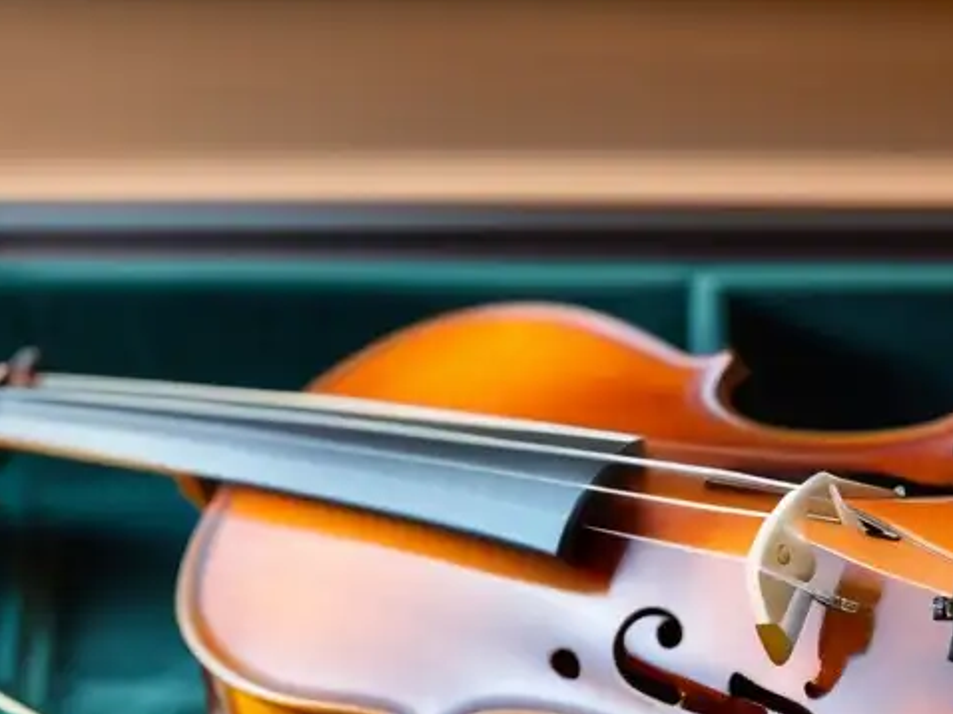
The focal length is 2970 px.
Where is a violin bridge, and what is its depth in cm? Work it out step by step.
Location: (792, 565)
Endpoints: (770, 659), (818, 473)
Size in the image = √((818 − 770)² + (659 − 473)²) = 192 px
Physical size ≈ 4.8 cm
Depth = focal length × physical size / size in the image = 2970 × 4.8 / 192 = 74.2 cm
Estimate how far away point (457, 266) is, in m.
0.962
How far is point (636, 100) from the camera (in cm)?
96.5
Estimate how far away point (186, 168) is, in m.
0.977
